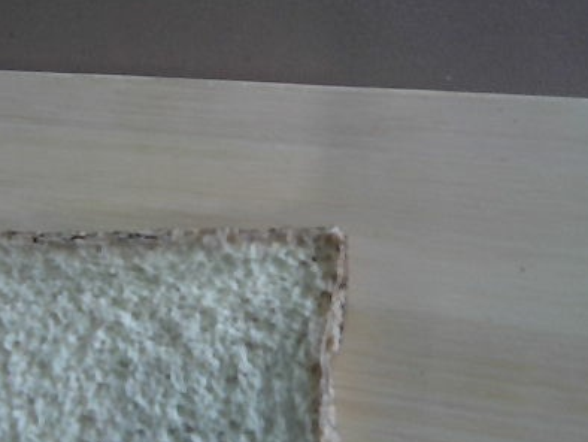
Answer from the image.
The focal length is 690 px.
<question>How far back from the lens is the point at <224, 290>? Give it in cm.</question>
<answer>It's roughly 15.6 centimeters from the lens.</answer>
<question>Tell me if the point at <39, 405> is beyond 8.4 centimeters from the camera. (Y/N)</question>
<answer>Y</answer>
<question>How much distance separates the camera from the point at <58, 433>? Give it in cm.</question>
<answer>15.4 centimeters.</answer>
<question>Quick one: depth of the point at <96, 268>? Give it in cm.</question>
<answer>Its depth is about 15.7 centimeters.</answer>
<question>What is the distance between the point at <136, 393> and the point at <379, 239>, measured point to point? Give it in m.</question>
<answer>Estimated: 0.067 meters.</answer>
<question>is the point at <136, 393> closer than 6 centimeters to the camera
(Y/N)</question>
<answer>N</answer>
